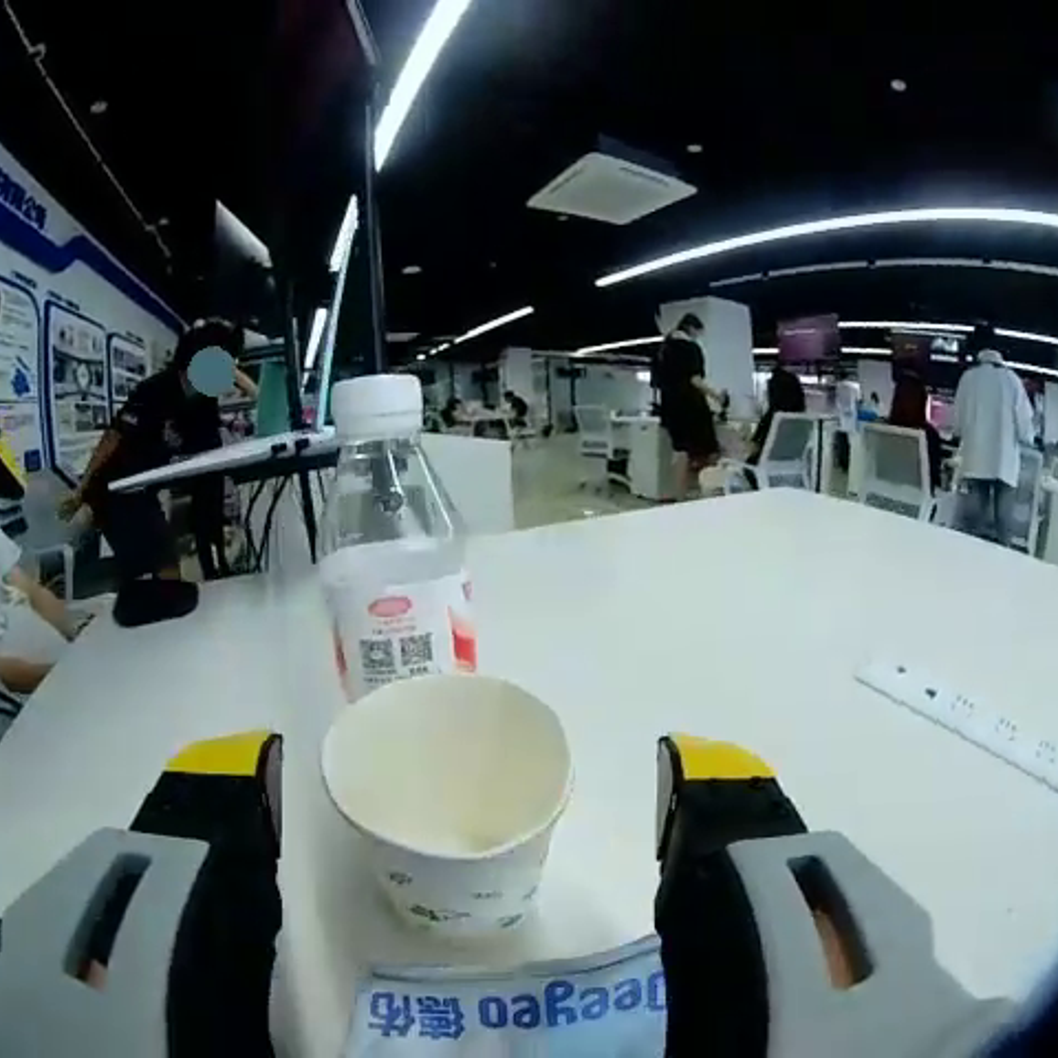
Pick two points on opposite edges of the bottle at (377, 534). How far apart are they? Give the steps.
Real size ≈ 5.0 cm
Edges: (321, 544), (458, 522)
Size in pixels = √((458 − 321)² + (544 − 522)²) = 139 px
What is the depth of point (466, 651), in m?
0.165
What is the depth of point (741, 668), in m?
0.258
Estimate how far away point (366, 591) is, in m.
0.150
